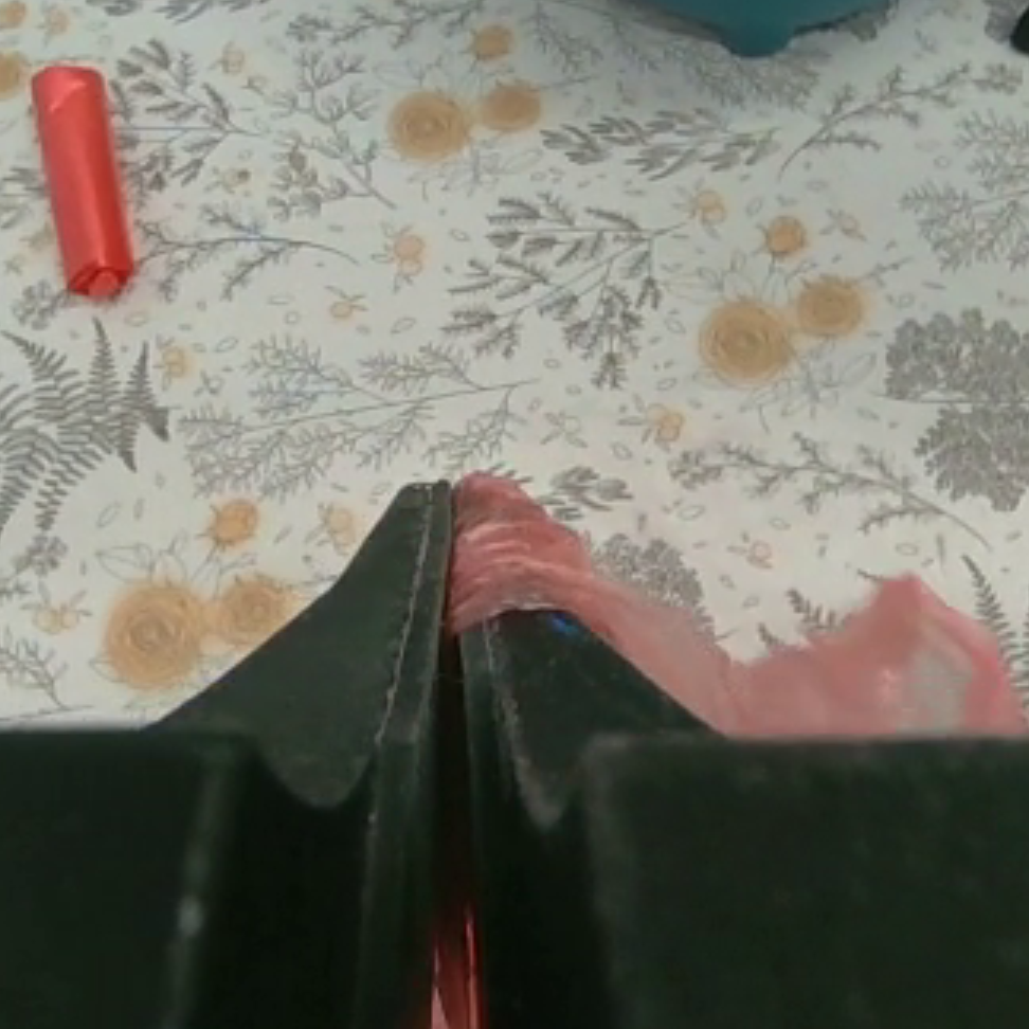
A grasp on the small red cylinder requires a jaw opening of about 3.5 cm.
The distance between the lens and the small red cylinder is 57.5 cm.
